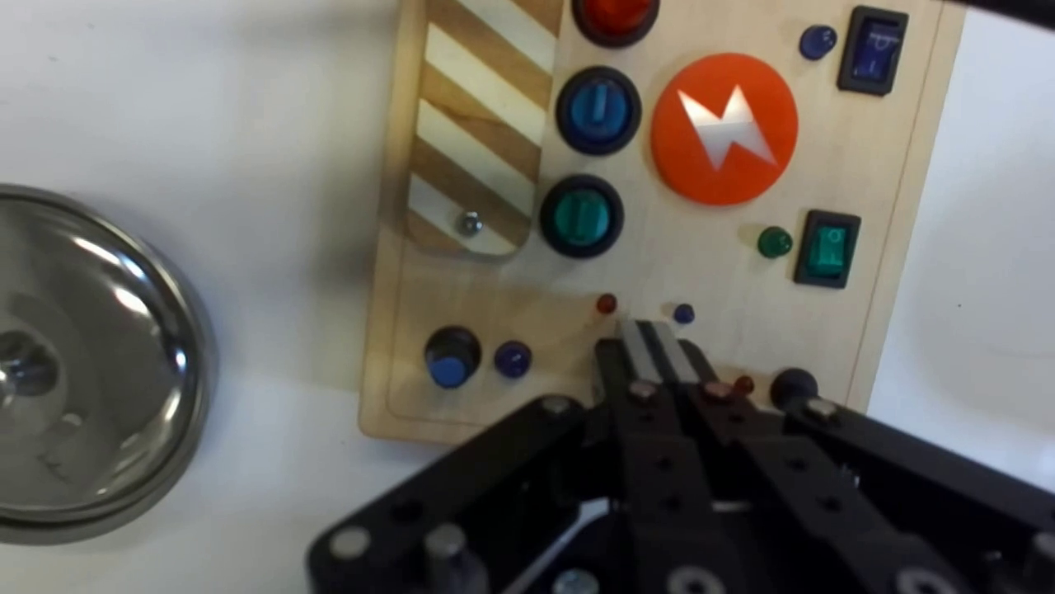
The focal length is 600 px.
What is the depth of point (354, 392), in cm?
19.8
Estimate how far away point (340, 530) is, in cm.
8.9
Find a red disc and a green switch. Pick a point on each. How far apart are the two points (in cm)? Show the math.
Red disc: at (724, 131), depth ≈ 16.0 cm
Green switch: at (828, 250), depth ≈ 16.9 cm
Gap in the image plane ≈ 4.4 cm
Depth gap = 16.9 - 16.0 = 0.9 cm
Straight-line distance = √(gap in the image plane² + depth gap²) = √(4.4² + 0.9²) = 4.5 cm
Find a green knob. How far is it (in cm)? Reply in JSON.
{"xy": [581, 215], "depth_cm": 16.0}
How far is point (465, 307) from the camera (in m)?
0.168
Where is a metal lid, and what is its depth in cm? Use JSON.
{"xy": [91, 364], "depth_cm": 16.1}
